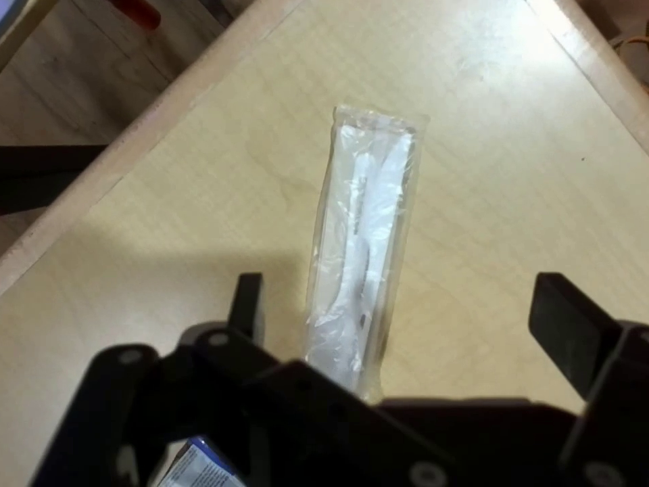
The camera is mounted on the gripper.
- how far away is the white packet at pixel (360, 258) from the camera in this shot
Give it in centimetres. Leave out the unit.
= 32.0
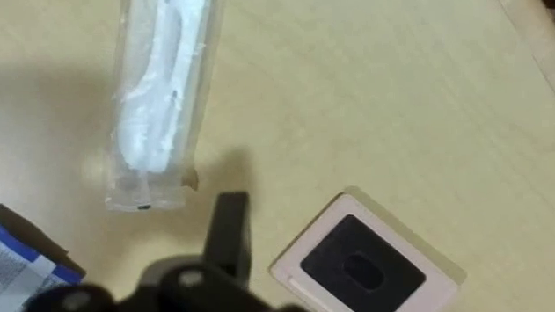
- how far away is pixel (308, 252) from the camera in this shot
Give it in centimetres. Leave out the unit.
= 43.4
